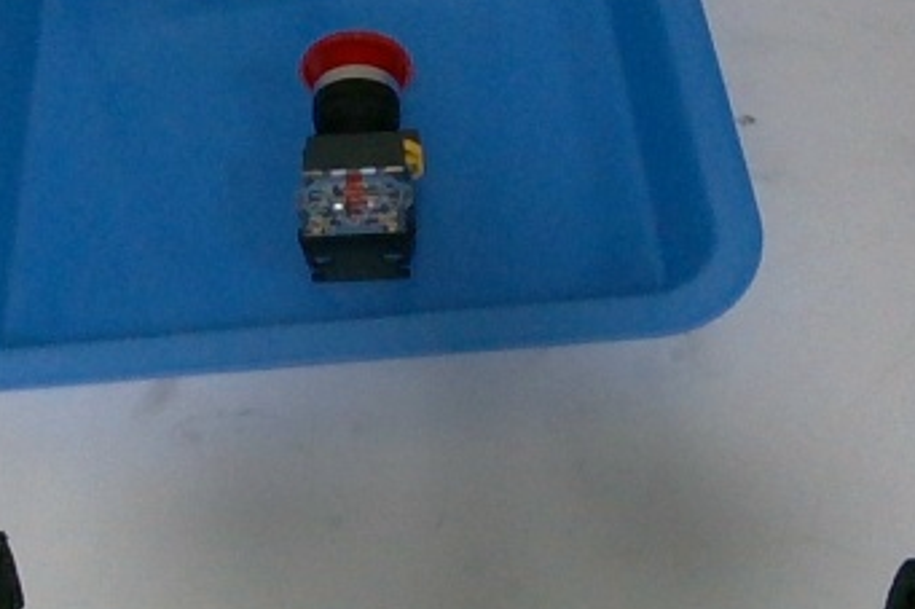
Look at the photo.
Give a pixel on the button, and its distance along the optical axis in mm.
360,156, 337 millimetres
